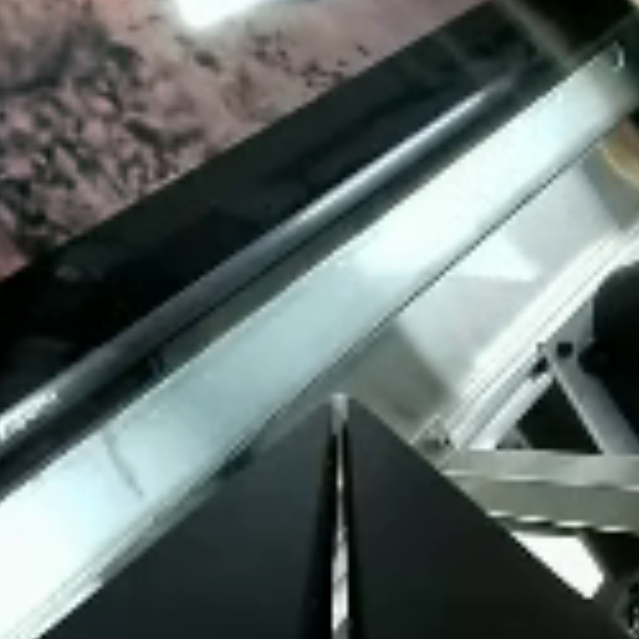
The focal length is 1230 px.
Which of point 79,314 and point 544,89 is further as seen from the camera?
point 544,89

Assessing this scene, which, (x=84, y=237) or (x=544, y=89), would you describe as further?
(x=544, y=89)

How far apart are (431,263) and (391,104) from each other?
3.49 inches

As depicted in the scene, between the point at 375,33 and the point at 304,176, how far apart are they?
10.5 cm

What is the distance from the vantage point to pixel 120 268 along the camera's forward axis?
490 millimetres

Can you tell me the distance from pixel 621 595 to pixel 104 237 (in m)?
0.301

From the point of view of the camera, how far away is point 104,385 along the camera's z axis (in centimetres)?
46.2

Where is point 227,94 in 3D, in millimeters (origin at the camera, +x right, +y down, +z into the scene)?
(-41, -101, 549)

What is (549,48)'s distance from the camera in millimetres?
703

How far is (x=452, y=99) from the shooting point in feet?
2.116

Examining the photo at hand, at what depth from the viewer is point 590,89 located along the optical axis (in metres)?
0.711

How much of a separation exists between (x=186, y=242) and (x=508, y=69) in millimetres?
256

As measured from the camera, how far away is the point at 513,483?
0.434 m

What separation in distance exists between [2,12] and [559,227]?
32.5 centimetres

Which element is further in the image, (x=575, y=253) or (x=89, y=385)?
(x=575, y=253)

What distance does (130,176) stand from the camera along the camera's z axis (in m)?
0.505

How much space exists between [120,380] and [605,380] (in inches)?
10.36

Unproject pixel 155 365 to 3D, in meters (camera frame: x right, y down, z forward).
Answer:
(-0.063, 0.018, 0.479)

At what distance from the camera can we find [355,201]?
578 mm

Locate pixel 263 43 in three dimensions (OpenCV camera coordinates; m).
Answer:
(-0.026, -0.130, 0.571)

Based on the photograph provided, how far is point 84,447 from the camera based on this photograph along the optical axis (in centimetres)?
44.4
